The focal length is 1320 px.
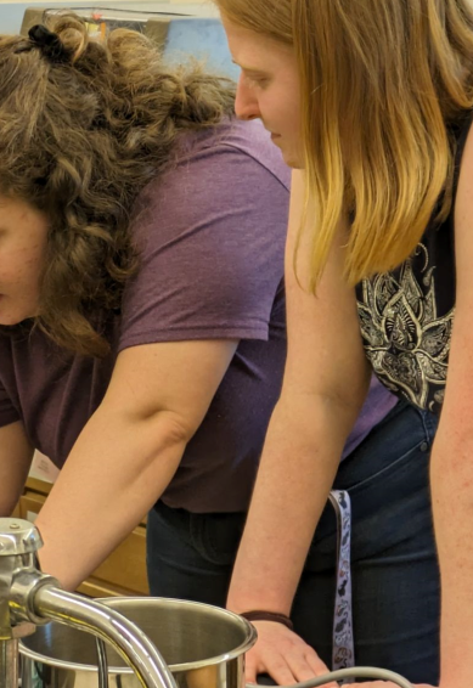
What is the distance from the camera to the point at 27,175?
4.47 ft

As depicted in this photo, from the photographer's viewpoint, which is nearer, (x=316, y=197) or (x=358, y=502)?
(x=316, y=197)

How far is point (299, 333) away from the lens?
1.38 metres

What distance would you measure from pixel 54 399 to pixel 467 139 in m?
0.61

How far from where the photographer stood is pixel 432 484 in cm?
116

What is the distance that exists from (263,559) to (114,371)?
0.26 m

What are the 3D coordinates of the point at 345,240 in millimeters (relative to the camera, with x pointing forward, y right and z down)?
(1271, 105, -100)

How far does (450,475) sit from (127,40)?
0.68m

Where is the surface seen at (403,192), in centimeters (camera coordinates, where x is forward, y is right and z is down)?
(117, 15, -13)

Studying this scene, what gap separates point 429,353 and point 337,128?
23 centimetres

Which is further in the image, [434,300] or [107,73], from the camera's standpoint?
[107,73]

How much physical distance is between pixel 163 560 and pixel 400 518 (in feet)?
1.07

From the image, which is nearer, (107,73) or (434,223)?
(434,223)

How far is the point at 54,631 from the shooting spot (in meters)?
0.90

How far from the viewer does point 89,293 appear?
140 centimetres

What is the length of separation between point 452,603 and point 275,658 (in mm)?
177

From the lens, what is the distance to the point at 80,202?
1388 mm

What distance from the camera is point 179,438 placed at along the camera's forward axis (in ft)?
4.56

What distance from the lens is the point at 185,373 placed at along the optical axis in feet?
4.51

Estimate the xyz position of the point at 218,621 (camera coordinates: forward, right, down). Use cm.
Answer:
(88, -1, 19)

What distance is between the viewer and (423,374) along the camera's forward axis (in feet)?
4.22
